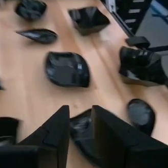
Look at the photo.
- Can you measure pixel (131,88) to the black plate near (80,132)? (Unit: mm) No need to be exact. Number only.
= 151
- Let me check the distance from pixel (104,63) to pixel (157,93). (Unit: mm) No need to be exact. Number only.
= 123
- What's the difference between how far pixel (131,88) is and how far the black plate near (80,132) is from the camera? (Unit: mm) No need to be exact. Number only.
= 94
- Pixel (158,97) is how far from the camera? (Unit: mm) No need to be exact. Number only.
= 341
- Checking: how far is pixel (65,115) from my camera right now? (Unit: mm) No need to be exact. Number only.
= 89
